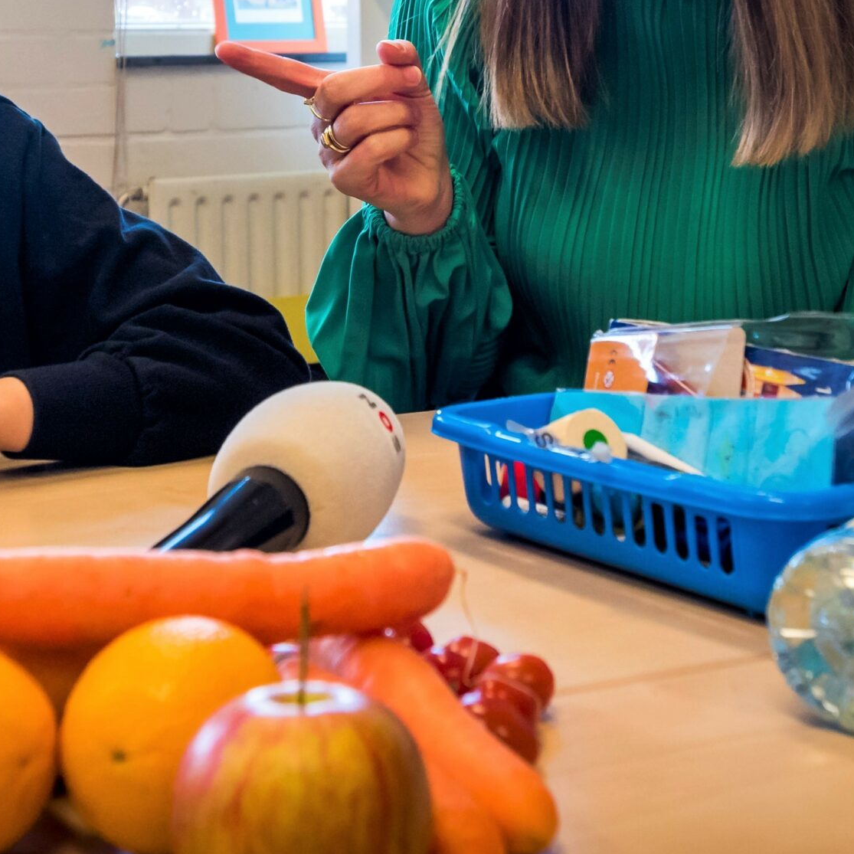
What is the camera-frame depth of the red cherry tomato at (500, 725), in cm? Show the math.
Edge pixels: (462, 695), (537, 758)
True span across the view ≈ 3.3 cm
Span in the image = sqrt((537 - 462)^2 + (758 - 695)^2) = 98 px
Focal length ≈ 1550 px
Distance = focal length * true span / span in the image = 1550 * 3.3 / 98 = 52.2 cm
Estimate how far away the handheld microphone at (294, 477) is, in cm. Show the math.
Edge pixels: (155, 546), (398, 421)
True span across the view ≈ 12.6 cm
Span in the image = sqrt((398 - 155)^2 + (546 - 421)^2) = 273 px
Distance = focal length * true span / span in the image = 1550 * 12.6 / 273 = 71.5 cm
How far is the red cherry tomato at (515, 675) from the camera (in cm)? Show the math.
Edge pixels: (479, 674), (551, 701)
True span across the view ≈ 2.9 cm
Span in the image = sqrt((551 - 479)^2 + (701 - 674)^2) = 77 px
Distance = focal length * true span / span in the image = 1550 * 2.9 / 77 = 58.4 cm
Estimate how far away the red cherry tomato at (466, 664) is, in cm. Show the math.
Edge pixels: (446, 680), (491, 644)
True span across the view ≈ 2.2 cm
Span in the image = sqrt((491 - 446)^2 + (680 - 644)^2) = 58 px
Distance = focal length * true span / span in the image = 1550 * 2.2 / 58 = 58.8 cm
